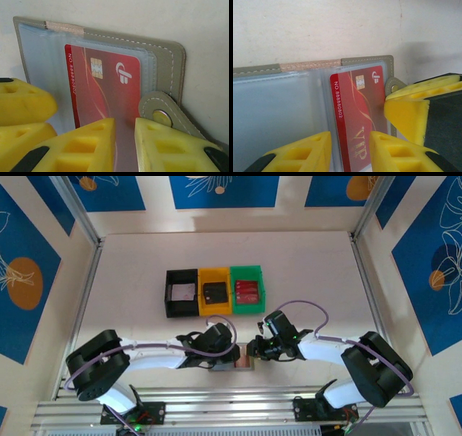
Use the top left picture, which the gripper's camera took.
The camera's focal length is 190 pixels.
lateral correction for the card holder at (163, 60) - Right.
